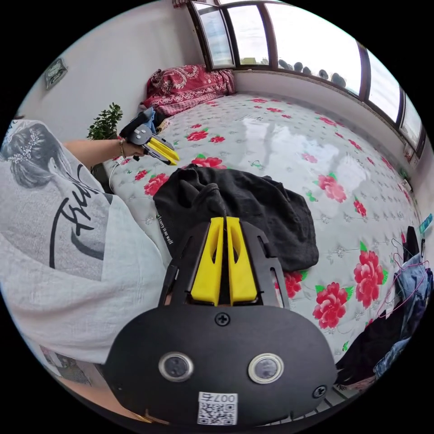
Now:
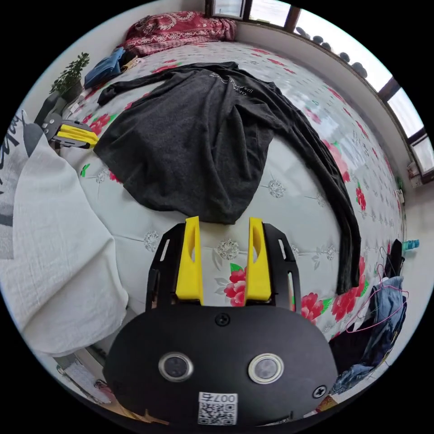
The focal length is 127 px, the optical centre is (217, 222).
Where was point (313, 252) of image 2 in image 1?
[326, 253]
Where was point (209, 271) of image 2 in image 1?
hidden
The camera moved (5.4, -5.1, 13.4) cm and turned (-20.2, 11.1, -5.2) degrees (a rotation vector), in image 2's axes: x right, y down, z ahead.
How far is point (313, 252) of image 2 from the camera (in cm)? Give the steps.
Match in image 1: (326, 253)
Lens distortion: too large to triangulate
Depth by eye ≈ 18.7 cm
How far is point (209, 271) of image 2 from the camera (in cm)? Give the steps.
Match in image 1: hidden, so can't triangulate
Depth by eye ≈ 17.2 cm
